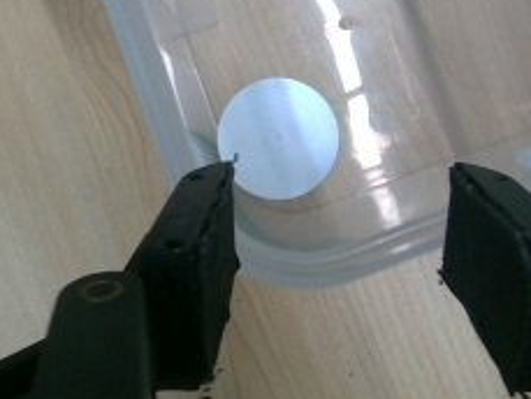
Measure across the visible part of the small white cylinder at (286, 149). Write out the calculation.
True span ≈ 5.2 cm
Edge pixels: (246, 86), (312, 190)
Apparent span = sqrt((312 - 246)^2 + (190 - 86)^2) = 123 px
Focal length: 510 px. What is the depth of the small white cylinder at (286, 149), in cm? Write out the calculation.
Distance from the camera = focal length * true span / apparent span = 510 * 5.2 / 123 = 21.6 cm
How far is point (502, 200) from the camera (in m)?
0.085
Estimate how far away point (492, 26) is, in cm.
22.3
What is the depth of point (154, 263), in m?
0.073
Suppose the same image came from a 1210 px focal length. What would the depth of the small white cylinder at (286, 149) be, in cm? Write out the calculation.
Distance from the camera = focal length * true span / apparent span = 1210 * 5.2 / 123 = 51.2 cm
